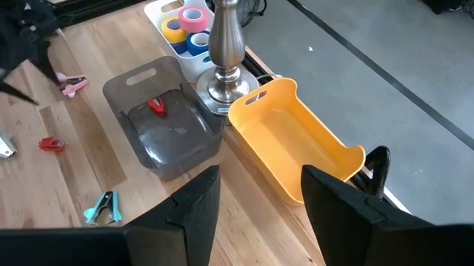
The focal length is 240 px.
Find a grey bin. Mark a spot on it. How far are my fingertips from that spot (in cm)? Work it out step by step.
Where the fingertips would meet: pixel (265, 173), depth ~ 10.9 cm
Grey bin: pixel (164, 126), depth ~ 46.2 cm
Ahead = object depth - fingertip depth = 46.2 - 10.9 = 35.3 cm
Right of the fingertips ~ -16.0 cm
Down from the fingertips ~ -3.1 cm
Total distance = sqrt(ahead**2 + right**2 + down**2) = sqrt(35.3**2 + (-16.0)**2 + (-3.1)**2) = 38.9 cm
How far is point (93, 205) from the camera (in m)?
0.386
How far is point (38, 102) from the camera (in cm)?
47.8
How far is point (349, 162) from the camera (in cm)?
38.7
